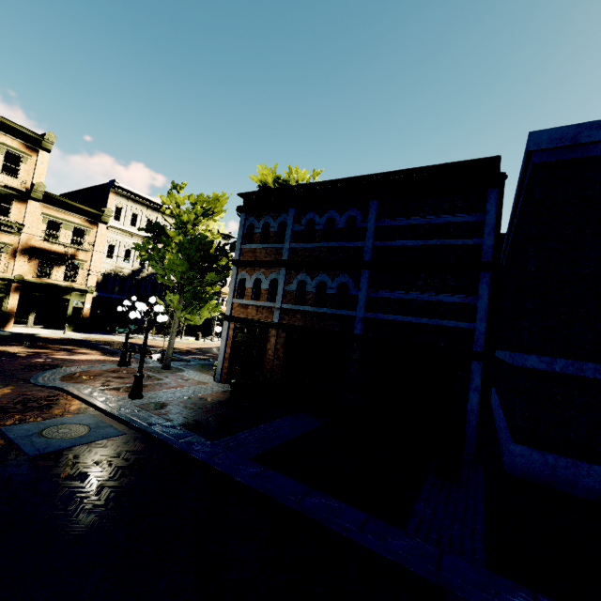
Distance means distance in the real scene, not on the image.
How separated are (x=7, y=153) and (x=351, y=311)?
92.0 feet

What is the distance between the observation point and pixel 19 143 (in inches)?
886

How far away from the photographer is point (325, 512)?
5699 millimetres

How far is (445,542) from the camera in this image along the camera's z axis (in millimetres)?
5316

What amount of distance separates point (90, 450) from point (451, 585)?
25.1 ft

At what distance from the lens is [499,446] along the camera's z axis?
11758 millimetres

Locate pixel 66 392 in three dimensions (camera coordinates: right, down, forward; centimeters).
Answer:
(-833, 325, 1068)

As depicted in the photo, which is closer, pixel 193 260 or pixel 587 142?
pixel 587 142

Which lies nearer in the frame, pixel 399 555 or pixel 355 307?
pixel 399 555

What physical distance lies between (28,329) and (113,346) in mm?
8091

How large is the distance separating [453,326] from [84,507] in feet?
34.2

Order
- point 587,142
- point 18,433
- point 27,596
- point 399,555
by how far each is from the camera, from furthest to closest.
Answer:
point 587,142
point 18,433
point 399,555
point 27,596

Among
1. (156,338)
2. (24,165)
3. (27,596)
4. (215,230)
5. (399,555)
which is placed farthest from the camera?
(156,338)

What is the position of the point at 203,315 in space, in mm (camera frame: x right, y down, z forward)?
(-5117, 766, 15820)

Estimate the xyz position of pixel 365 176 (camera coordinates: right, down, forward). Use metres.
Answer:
(2.60, -4.96, 11.98)

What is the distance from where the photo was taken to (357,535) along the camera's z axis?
5.15 meters

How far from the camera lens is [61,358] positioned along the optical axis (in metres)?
16.2

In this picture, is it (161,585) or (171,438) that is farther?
(171,438)

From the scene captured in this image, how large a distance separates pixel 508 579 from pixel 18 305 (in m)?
32.3

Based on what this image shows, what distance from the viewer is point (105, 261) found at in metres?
28.7

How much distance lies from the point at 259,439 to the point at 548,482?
810 centimetres

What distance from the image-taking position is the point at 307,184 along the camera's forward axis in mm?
13375

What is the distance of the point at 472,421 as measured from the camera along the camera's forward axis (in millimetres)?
9273
